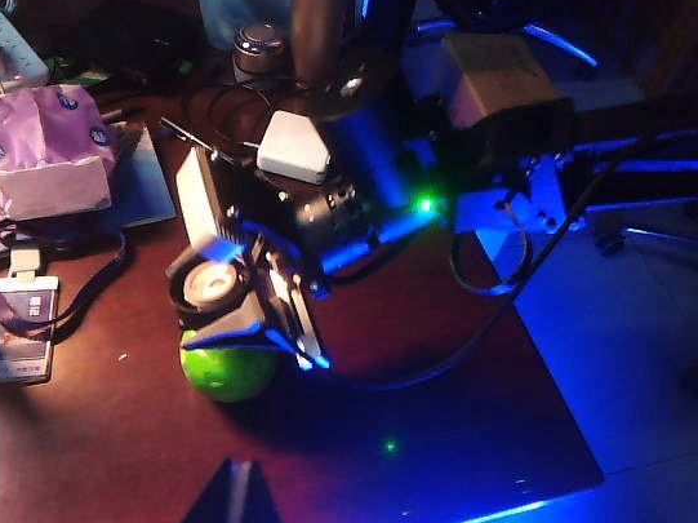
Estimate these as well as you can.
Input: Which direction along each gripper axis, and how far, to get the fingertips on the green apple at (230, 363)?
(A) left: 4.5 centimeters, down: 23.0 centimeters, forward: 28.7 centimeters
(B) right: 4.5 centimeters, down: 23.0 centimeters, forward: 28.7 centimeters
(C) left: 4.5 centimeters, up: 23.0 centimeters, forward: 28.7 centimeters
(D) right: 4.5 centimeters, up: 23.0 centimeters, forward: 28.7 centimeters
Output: A
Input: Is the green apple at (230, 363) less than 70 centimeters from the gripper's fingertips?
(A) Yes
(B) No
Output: A
